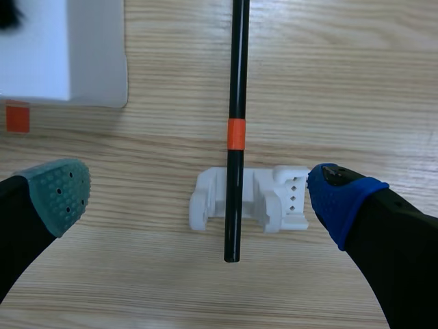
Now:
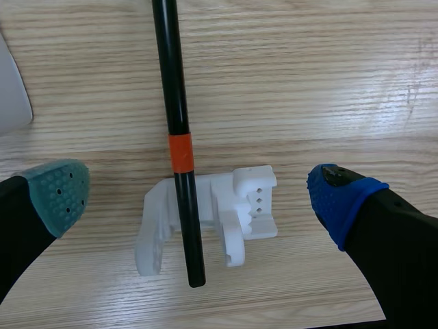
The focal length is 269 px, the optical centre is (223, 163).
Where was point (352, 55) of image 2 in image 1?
[377, 82]
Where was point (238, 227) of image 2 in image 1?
[277, 198]
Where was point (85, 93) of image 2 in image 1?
[168, 89]
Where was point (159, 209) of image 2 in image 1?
[209, 185]
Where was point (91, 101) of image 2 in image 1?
[171, 96]
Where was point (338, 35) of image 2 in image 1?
[365, 65]
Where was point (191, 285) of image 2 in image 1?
[226, 260]
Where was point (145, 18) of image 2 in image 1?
[223, 41]
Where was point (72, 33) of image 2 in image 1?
[170, 47]
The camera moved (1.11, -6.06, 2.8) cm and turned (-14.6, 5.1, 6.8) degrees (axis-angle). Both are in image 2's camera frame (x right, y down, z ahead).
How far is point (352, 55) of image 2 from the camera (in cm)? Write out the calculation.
In image 1: (377, 82)
Lens distortion: small
With the camera's turn undone = (377, 82) rotated by (14.6, -5.1, -6.8) degrees = (348, -13)
Parallax in y = -13 − 55 = -68 px
Pixels from centre = -13 − 163 = -176 px
Depth = (focal length × move down − pixels from centre × move ahead) ÷ parallax = (269 × (-6.06) − (-176) × 2.8) ÷ (-68) = (-1630.14 − (-492.8)) ÷ (-68) = -1137.34 ÷ (-68) = 16.7 cm
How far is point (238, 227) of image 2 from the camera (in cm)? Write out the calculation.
In image 1: (277, 198)
Lens distortion: small
With the camera's turn undone = (277, 198) rotated by (14.6, -5.1, -6.8) degrees = (252, 124)
Parallax in y = 124 − 227 = -103 px
Pixels from centre = 124 − 163 = -39 px
Depth = (focal length × move down − pixels from centre × move ahead) ÷ parallax = (269 × (-6.06) − (-39) × 2.8) ÷ (-103) = (-1630.14 − (-109.2)) ÷ (-103) = -1520.94 ÷ (-103) = 14.8 cm
